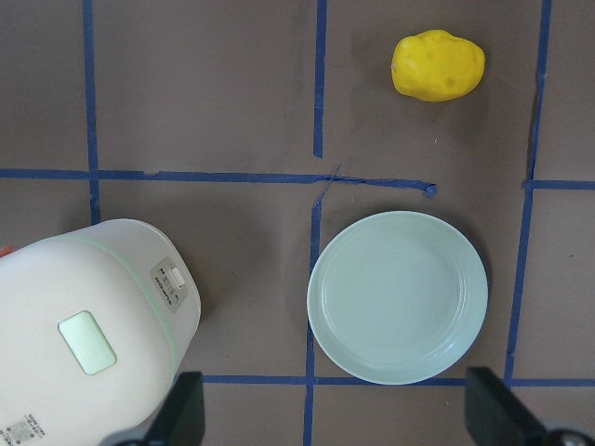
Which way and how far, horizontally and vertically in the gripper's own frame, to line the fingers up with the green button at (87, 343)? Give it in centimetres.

left by 16.4; down by 4.1

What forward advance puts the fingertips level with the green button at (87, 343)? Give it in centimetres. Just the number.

14.5

